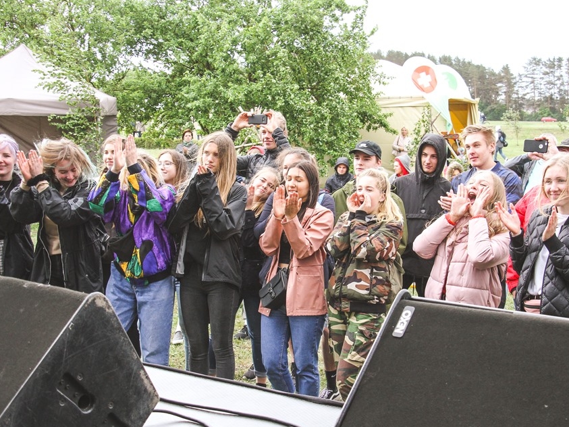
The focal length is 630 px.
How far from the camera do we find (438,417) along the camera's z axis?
156 centimetres

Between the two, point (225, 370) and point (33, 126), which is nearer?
point (225, 370)

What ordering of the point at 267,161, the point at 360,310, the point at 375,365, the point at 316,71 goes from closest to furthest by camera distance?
the point at 375,365 → the point at 360,310 → the point at 267,161 → the point at 316,71

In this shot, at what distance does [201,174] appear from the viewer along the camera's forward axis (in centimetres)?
349

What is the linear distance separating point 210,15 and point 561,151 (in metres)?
8.96

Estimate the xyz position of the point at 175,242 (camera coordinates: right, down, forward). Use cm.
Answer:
(-63, 17, 371)

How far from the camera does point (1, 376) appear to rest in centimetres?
186

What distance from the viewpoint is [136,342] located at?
4130mm

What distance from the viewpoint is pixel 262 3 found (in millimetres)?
12555

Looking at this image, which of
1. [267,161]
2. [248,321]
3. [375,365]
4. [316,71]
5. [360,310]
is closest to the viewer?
[375,365]

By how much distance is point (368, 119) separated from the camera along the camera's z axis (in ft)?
42.1

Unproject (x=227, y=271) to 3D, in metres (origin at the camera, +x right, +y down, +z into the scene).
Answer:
(-0.32, 0.33, 3.54)

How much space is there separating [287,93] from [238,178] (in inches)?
258

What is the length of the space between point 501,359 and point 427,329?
0.23 m

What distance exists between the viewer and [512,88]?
38.2 m

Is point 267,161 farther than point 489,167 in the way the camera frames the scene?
Yes

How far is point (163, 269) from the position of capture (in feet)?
11.8

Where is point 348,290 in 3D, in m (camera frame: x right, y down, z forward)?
(0.33, 0.40, 3.27)

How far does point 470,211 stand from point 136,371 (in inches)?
81.5

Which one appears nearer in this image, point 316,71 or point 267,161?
point 267,161

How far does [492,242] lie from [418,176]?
3.68ft

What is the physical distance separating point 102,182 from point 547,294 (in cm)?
255

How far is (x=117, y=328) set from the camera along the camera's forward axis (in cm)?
198
